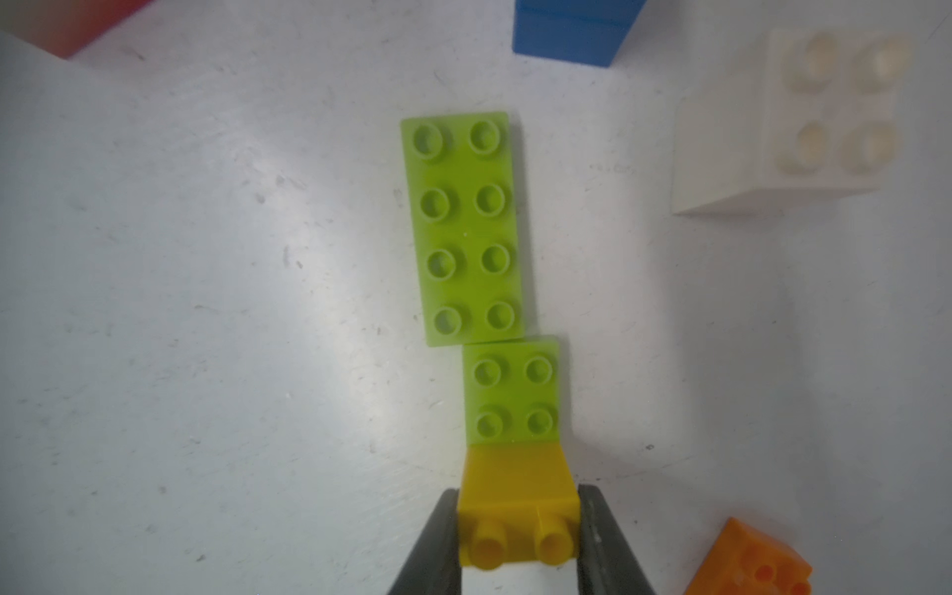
Where along the depth axis is the short lime-green plate at (x=514, y=392), counting from the camera in metres? Answer in a sentence.
The depth is 0.105 m.
Distance between the short lime-green plate at (x=514, y=392) and the orange brick at (x=751, y=564) please
Give it in metres. Tell me briefly.
roughly 0.107 m
how wide would u say the short lime-green plate at (x=514, y=392) is
Give it in metres. Tell me briefly.
The short lime-green plate at (x=514, y=392): about 0.030 m.
I want to know how far the longer lime-green plate at (x=466, y=227) is from the camera. Give it in metres. Tell me briefly.
0.097 m or so.
Now find how far the longer lime-green plate at (x=466, y=227) is from the yellow brick at (x=517, y=507). Give it in metres. Tell me briefly.
Best guess: 0.071 m.
depth check: the orange brick at (x=751, y=564) vs the yellow brick at (x=517, y=507), which is farther
Answer in a sentence.
The orange brick, it's more distant.
